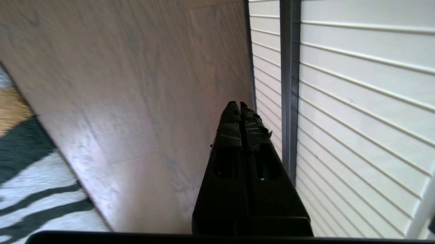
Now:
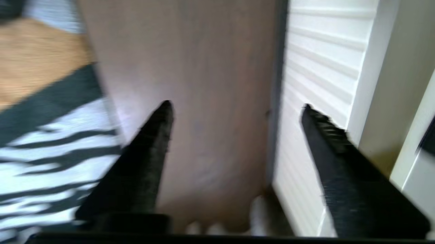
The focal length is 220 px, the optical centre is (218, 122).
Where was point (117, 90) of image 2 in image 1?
[69, 142]
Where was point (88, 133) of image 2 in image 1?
[43, 193]
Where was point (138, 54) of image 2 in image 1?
[85, 98]
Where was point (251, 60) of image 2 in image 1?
[216, 84]
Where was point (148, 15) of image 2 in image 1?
[89, 54]
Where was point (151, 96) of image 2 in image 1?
[110, 140]
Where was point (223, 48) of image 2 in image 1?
[183, 77]
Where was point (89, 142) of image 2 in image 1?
[47, 203]
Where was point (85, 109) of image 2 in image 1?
[34, 169]
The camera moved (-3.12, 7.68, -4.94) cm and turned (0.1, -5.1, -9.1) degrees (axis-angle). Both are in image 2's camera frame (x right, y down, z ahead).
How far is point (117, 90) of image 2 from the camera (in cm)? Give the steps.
In image 1: (69, 142)
Lens distortion: small
Without the rotation = (69, 142) rotated by (-0.1, 5.1, 9.1) degrees = (95, 120)
Disparity in y = 120 - 90 = 30 px
Pixels from centre = 120 - 122 = -2 px
Depth = (focal length * move down - pixels from centre * move ahead) / disparity = (220 * 7.68 - (-2) * (-4.94)) / 30 = (1689.6 - 9.88) / 30 = 1679.72 / 30 = 56.0 cm
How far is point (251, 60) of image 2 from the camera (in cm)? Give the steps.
In image 1: (216, 84)
Lens distortion: small
Without the rotation = (216, 84) rotated by (-0.1, 5.1, 9.1) degrees = (242, 86)
Disparity in y = 86 - 60 = 26 px
Pixels from centre = 86 - 122 = -36 px
Depth = (focal length * move down - pixels from centre * move ahead) / disparity = (220 * 7.68 - (-36) * (-4.94)) / 26 = (1689.6 - 177.84) / 26 = 1511.76 / 26 = 58.1 cm
